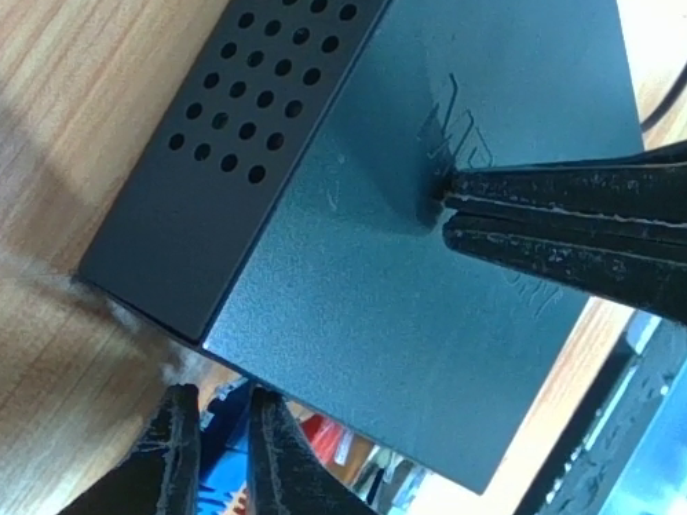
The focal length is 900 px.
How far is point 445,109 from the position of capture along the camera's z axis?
14.5 centimetres

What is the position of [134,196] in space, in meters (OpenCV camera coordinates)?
(-0.030, -0.009, 0.124)

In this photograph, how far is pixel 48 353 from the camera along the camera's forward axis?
0.412ft

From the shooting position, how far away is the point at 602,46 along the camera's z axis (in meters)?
0.189

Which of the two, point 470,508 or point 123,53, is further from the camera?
point 470,508

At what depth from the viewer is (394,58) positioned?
0.415 ft

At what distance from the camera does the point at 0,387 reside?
0.120 m

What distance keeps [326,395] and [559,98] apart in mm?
78

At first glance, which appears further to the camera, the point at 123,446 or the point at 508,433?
the point at 508,433

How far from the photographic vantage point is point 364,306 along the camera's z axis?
0.477ft

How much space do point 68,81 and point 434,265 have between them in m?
0.075

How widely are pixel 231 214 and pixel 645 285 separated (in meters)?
0.058

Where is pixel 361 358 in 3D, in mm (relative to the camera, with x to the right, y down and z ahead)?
(3, 17, 151)

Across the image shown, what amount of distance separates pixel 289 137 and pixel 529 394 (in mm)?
149

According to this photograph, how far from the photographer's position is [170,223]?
0.393 ft

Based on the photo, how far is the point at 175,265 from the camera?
117 millimetres

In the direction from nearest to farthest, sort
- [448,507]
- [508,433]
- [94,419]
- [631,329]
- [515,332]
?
1. [94,419]
2. [515,332]
3. [508,433]
4. [448,507]
5. [631,329]

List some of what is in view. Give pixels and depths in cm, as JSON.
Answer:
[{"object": "blue plug", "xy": [225, 475], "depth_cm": 14.7}]
